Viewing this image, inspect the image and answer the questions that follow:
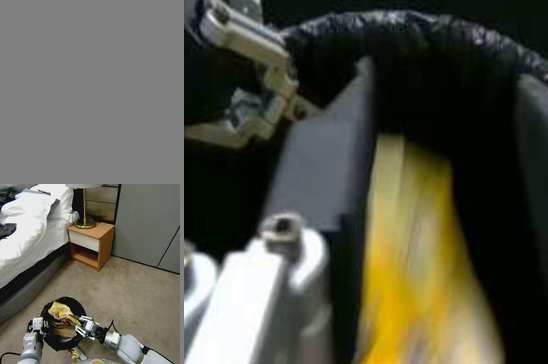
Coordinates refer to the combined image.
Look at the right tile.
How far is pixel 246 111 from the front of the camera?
0.229m

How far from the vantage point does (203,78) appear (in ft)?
0.697

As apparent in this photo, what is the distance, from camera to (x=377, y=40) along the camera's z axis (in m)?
0.210

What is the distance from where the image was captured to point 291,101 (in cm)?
23.7

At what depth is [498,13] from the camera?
0.565 m

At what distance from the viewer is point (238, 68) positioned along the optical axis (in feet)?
0.726

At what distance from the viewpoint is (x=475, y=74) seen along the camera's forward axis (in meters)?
0.191

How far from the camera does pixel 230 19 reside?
0.215m

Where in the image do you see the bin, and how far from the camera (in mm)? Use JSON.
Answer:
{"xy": [431, 35], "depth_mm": 198}
